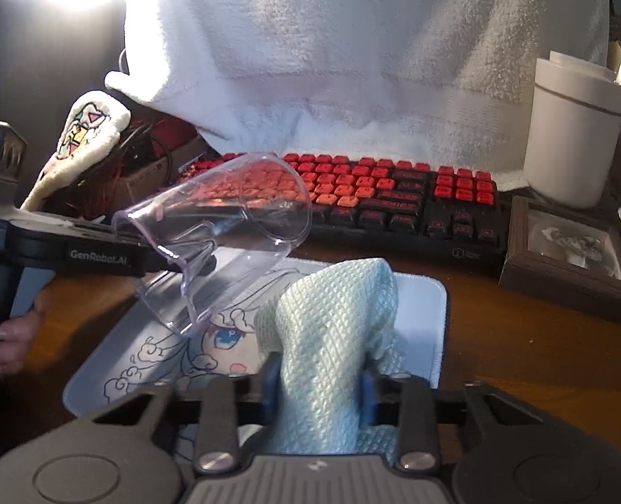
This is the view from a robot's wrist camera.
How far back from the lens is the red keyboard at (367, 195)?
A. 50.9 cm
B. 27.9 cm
B

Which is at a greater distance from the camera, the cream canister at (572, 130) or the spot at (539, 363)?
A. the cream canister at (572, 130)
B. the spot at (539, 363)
A

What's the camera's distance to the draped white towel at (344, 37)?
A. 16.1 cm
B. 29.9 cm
B

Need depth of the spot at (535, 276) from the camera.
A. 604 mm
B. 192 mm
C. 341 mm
B

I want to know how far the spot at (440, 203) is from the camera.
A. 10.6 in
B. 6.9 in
A

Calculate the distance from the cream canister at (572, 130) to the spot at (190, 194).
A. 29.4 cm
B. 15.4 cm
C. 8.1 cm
A

